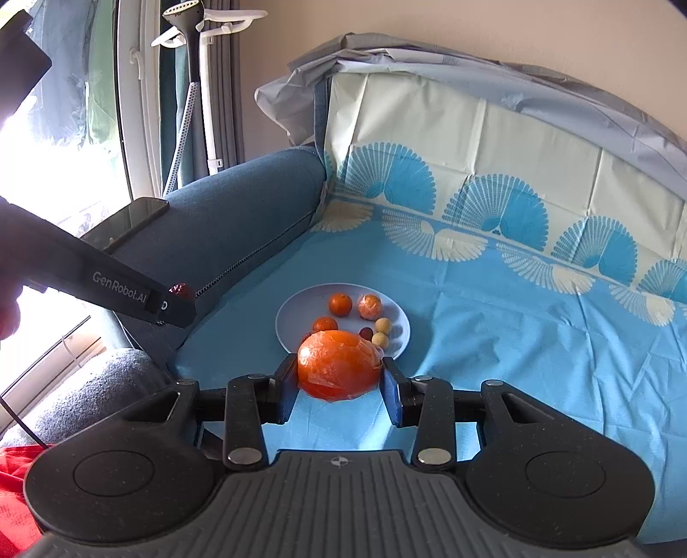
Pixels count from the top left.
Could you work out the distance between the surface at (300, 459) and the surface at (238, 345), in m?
0.387 meters

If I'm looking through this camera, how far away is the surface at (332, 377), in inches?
4.7 inches

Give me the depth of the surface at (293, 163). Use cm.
70.8 centimeters

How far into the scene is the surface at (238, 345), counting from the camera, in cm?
41.9 centimeters

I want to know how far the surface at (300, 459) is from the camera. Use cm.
5.8 centimeters

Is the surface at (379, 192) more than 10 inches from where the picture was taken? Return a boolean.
true

